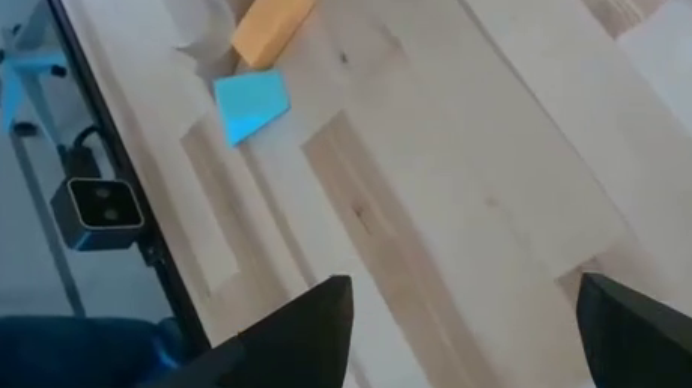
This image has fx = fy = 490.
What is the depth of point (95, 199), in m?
0.339
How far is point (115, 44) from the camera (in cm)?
39.7
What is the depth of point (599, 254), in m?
0.232
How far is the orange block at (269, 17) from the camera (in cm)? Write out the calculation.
Actual size ≈ 3.3 cm
Endpoints: (252, 5), (293, 33)
Size in pixels = √((293 − 252)² + (33 − 5)²) = 50 px
Depth = focal length × actual size / size in pixels = 490 × 3.3 / 50 = 32.3 cm
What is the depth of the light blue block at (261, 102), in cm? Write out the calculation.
Actual size ≈ 4.3 cm
Endpoints: (221, 113), (288, 95)
Size in pixels = √((288 − 221)² + (113 − 95)²) = 69 px
Depth = focal length × actual size / size in pixels = 490 × 4.3 / 69 = 30.5 cm
